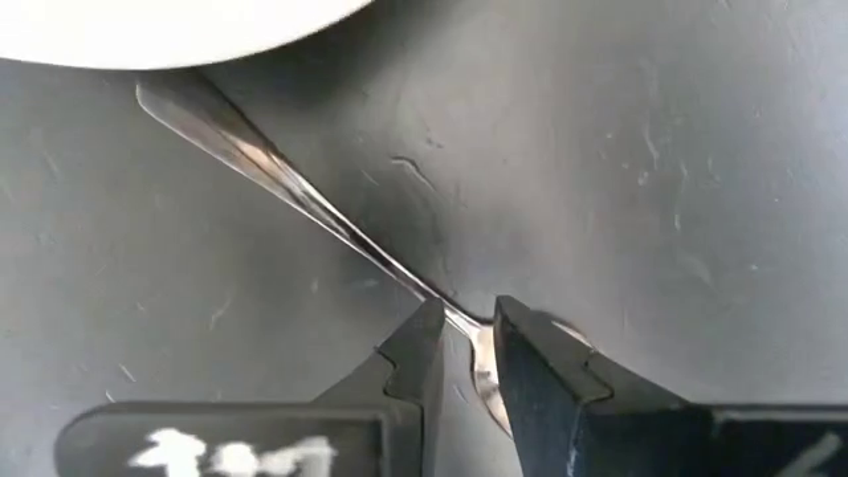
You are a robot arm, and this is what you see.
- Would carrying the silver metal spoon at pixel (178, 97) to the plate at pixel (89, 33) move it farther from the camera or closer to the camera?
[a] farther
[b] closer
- [b]
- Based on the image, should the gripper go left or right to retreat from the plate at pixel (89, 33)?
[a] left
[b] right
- [b]
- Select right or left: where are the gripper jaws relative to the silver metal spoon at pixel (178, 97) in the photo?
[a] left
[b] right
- [b]
